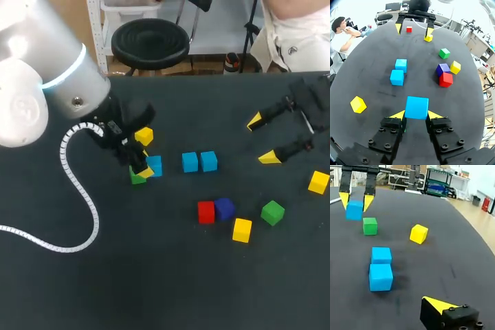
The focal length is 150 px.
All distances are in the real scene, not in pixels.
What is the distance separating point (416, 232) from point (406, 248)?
0.05 meters

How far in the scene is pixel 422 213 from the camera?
1.630 feet

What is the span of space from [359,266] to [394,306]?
0.312 feet

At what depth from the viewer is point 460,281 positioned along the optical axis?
266mm

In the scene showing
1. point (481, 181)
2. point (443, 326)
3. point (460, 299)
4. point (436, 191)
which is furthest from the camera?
point (481, 181)

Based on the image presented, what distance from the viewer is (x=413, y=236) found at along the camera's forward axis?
1.102ft

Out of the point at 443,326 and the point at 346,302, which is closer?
the point at 443,326

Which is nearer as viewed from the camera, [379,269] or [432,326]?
[432,326]

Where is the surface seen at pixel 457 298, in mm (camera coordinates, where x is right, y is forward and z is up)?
(82, 232, -85)

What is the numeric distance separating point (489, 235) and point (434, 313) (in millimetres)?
3019

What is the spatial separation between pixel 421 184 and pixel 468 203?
169.7 cm

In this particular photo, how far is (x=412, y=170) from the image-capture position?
2376 millimetres

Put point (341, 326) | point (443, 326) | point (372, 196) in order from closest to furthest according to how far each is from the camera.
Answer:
1. point (443, 326)
2. point (341, 326)
3. point (372, 196)

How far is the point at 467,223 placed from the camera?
52.8 cm

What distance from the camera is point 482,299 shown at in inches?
9.49

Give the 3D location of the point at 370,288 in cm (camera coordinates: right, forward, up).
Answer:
(-5.9, 19.7, -6.0)

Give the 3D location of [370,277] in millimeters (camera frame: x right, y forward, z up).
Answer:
(-58, 194, -43)

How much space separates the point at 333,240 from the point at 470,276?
0.988 ft

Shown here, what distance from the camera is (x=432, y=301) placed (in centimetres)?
9.7

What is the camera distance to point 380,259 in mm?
222

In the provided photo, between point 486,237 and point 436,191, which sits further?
point 436,191

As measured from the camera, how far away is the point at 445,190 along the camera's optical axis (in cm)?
414.1

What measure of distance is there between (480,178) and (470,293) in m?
5.44
